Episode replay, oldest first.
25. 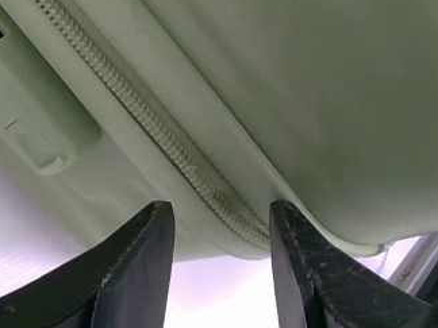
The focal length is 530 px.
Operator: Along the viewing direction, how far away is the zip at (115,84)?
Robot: Maybe 136 mm.
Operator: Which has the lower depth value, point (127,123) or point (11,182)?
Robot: Point (127,123).
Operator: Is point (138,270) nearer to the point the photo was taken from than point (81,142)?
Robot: Yes
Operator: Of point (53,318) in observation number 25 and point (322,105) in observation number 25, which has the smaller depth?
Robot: I'd say point (53,318) in observation number 25.
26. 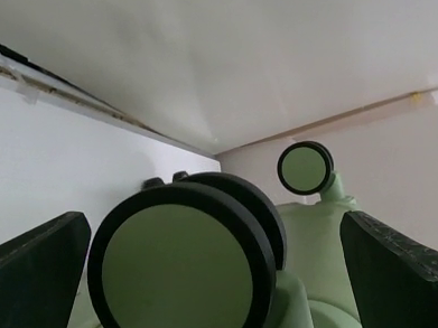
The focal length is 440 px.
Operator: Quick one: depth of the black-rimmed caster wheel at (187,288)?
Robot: The black-rimmed caster wheel at (187,288) sits about 116 mm away.
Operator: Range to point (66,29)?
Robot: 354 mm.
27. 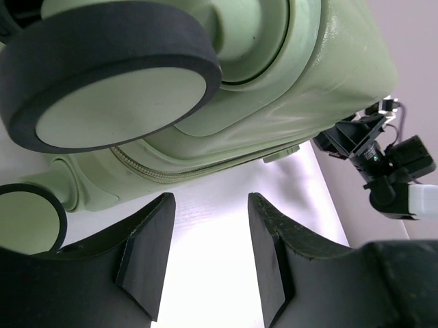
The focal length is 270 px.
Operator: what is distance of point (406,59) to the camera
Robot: Depth: 676 mm.
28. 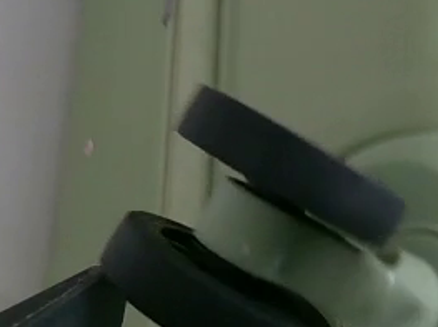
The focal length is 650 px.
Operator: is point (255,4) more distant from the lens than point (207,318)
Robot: Yes
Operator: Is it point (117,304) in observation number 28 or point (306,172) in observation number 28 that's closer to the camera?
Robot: Point (306,172) in observation number 28 sits closer.
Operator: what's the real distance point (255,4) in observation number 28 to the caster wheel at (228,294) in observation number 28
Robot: It's about 150 mm.
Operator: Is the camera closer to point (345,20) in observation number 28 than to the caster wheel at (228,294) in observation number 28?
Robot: No
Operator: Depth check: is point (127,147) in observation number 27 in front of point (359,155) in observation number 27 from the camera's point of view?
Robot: Yes
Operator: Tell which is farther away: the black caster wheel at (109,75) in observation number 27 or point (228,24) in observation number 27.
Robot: Point (228,24) in observation number 27 is more distant.
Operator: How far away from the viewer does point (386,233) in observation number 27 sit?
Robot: Close to 714 mm.
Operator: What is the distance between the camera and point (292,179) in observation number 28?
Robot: Roughly 128 mm from the viewpoint.
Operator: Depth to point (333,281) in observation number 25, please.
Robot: Roughly 86 mm from the viewpoint.
